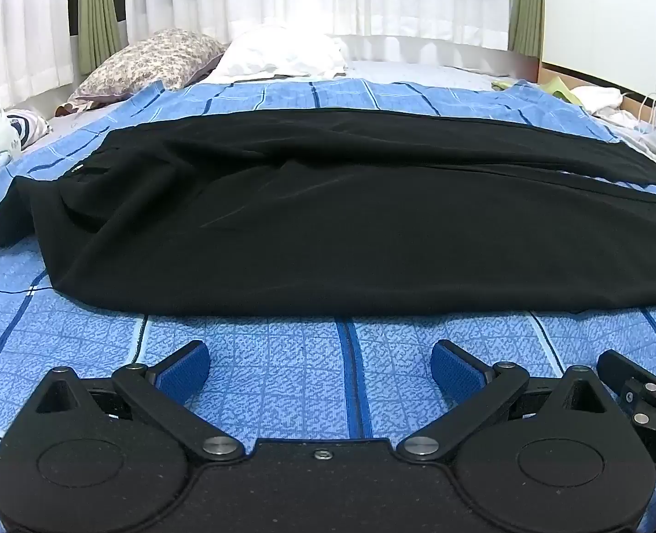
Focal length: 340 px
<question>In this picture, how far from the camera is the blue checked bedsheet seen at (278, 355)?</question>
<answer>15.0 centimetres</answer>
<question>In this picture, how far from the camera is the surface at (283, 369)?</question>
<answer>14.4 centimetres</answer>
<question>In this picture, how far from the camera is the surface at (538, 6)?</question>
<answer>107.2 centimetres</answer>
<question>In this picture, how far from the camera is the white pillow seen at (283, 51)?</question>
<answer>94.4 centimetres</answer>
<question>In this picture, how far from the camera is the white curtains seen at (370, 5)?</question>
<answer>127.6 centimetres</answer>
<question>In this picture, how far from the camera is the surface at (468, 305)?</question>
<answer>16.9 centimetres</answer>
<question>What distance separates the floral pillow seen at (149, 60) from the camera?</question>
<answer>89.5 centimetres</answer>
